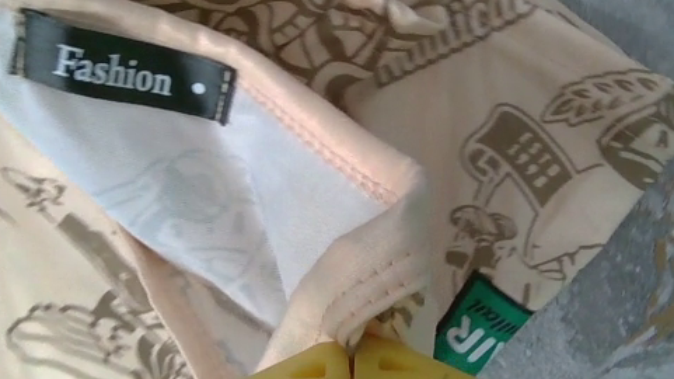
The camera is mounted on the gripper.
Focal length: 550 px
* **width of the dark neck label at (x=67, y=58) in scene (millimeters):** 14
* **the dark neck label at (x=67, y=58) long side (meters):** 0.048
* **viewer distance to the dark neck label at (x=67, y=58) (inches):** 4.8
